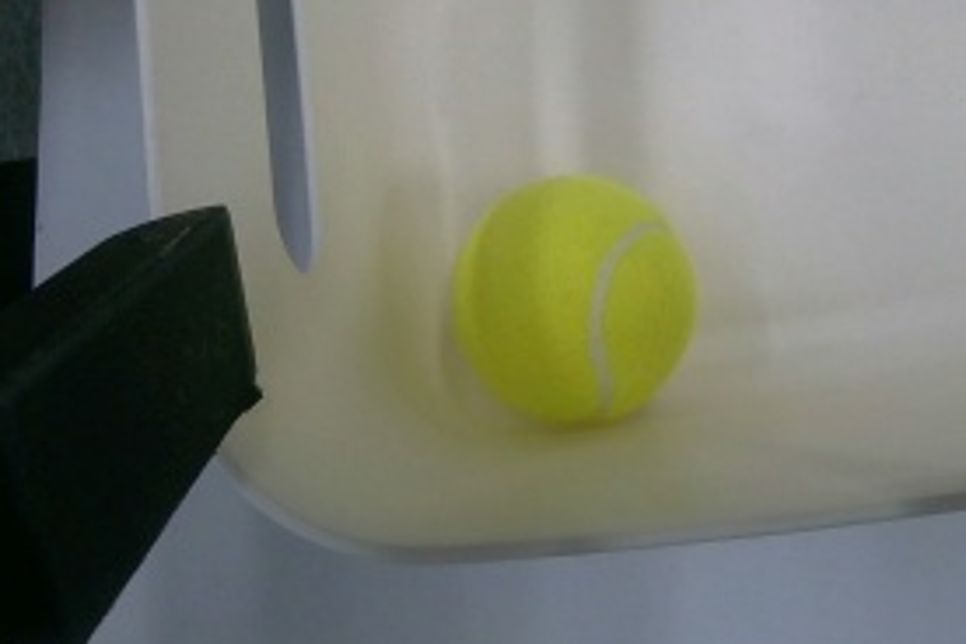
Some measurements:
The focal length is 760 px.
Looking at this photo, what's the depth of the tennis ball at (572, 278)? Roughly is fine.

0.21 m

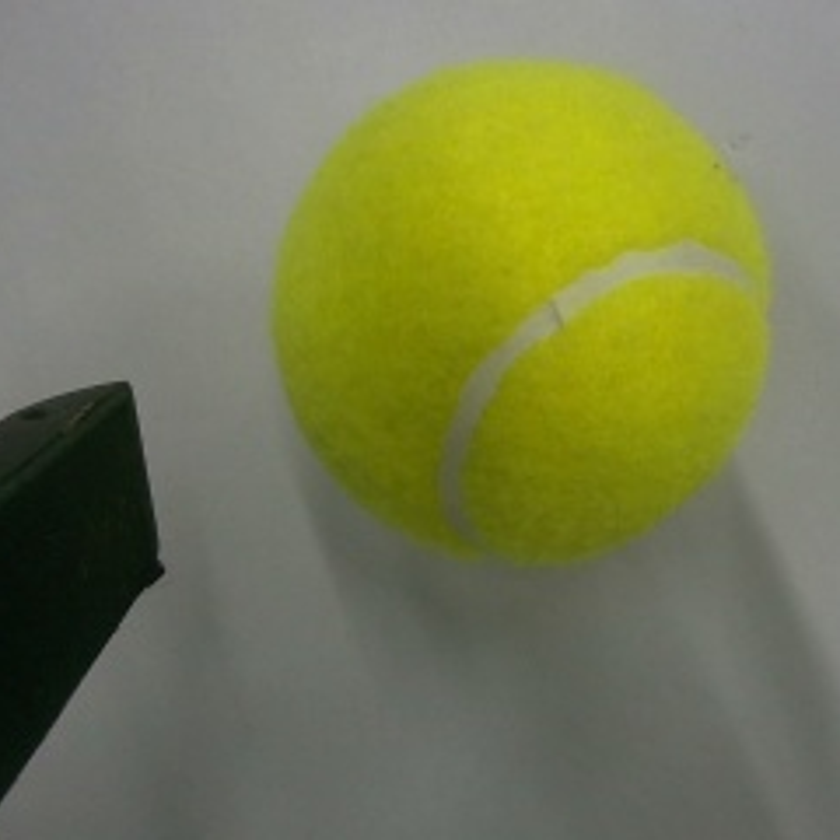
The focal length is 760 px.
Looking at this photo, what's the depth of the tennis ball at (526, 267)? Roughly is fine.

0.08 m

